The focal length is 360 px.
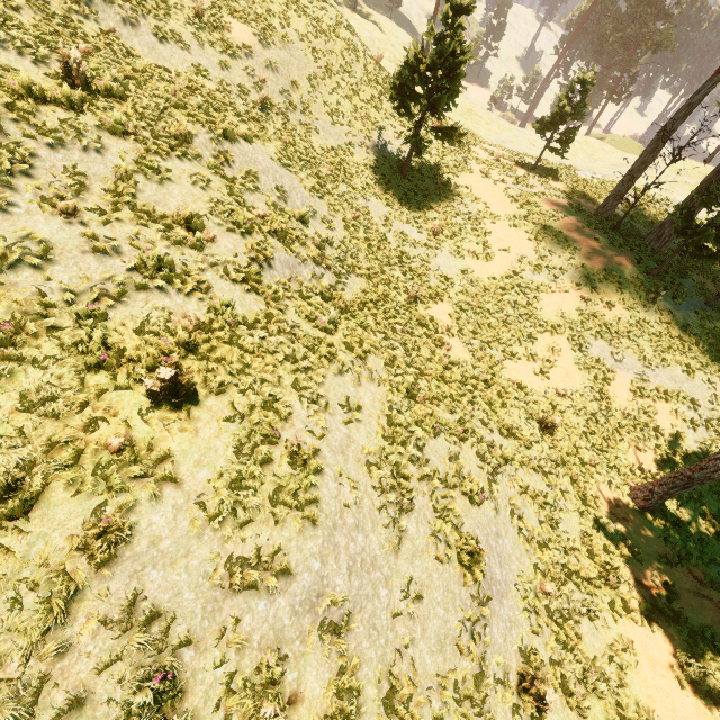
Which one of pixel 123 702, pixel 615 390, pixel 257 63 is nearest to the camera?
pixel 123 702

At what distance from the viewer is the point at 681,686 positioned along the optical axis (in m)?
8.91

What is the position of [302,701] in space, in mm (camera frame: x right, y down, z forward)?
(-766, 4512, 4758)

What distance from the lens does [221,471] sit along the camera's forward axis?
528cm

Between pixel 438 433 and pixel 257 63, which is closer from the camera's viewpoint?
pixel 438 433

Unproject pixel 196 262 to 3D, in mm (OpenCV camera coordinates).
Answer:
(-3701, -2201, 8141)

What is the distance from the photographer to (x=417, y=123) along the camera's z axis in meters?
20.6

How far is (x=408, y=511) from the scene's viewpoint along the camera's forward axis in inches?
279

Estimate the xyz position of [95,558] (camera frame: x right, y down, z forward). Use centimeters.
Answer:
(-291, 218, 396)

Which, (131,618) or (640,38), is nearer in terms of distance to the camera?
(131,618)

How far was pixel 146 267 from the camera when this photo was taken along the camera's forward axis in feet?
23.3

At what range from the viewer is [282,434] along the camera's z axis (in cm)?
632

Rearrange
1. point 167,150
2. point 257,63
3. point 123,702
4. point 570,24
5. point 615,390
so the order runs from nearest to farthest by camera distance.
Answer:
point 123,702 → point 167,150 → point 615,390 → point 257,63 → point 570,24

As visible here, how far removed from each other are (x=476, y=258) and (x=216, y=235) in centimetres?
1412

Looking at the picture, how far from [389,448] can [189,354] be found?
4499mm

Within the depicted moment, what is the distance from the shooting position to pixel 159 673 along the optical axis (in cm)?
383

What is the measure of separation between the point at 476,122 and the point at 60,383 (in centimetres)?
4316

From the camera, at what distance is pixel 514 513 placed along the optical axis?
9.83 meters

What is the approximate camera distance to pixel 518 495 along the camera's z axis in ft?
34.7

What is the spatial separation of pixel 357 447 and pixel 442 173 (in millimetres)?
21787

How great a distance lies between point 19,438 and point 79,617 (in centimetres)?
213

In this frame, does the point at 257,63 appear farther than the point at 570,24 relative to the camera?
No

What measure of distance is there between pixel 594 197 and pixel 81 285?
31.7 meters
